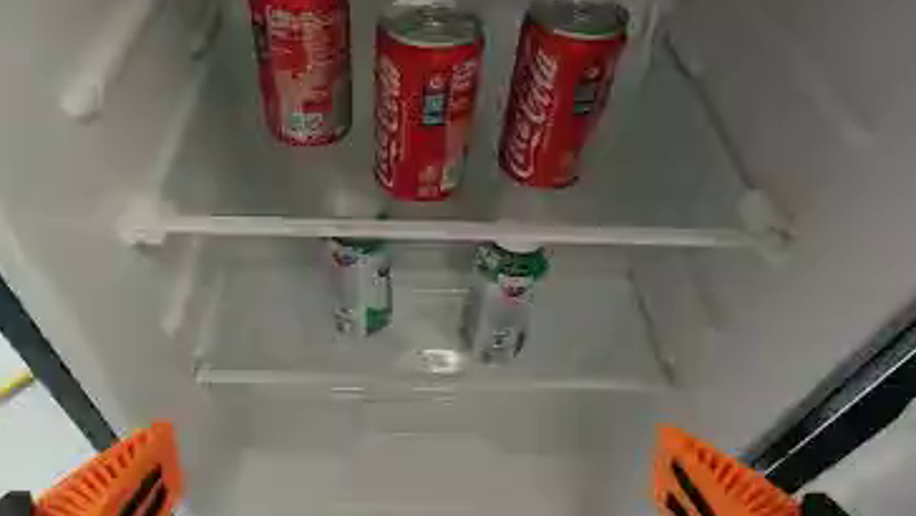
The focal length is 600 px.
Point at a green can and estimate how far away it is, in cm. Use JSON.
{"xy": [507, 273], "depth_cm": 43.1}
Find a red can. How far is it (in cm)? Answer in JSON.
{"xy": [575, 33], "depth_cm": 31.2}
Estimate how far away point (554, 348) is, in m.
0.528
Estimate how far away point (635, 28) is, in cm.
53.0
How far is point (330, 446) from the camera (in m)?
0.660
